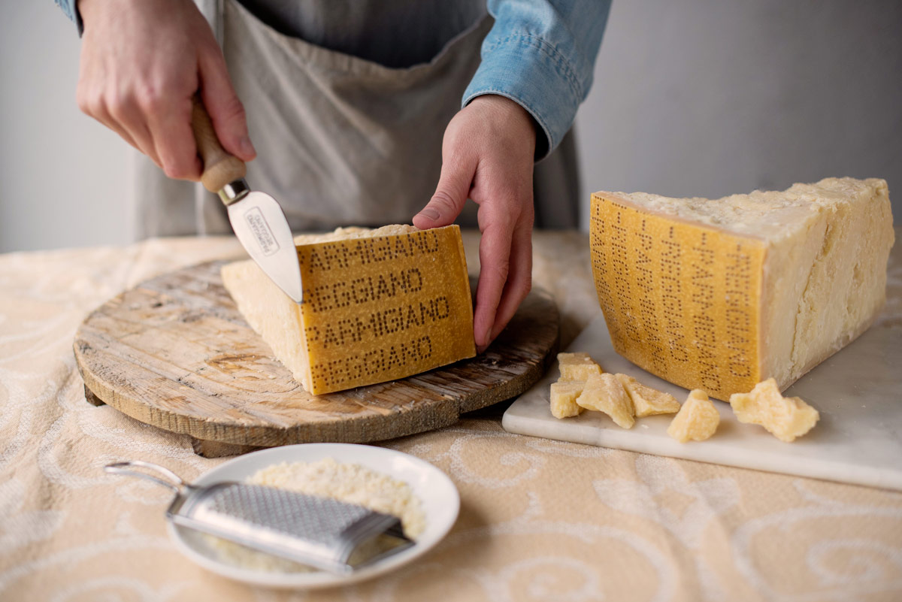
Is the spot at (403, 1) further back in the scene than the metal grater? yes
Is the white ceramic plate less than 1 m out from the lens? yes
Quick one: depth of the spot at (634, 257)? 0.647 m
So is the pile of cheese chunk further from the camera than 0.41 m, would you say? yes
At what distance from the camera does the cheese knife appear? 0.609 m
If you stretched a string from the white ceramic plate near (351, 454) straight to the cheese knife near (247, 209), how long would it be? 0.175 m
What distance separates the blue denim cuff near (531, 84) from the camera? 0.742 m
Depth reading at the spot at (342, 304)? 0.619 m
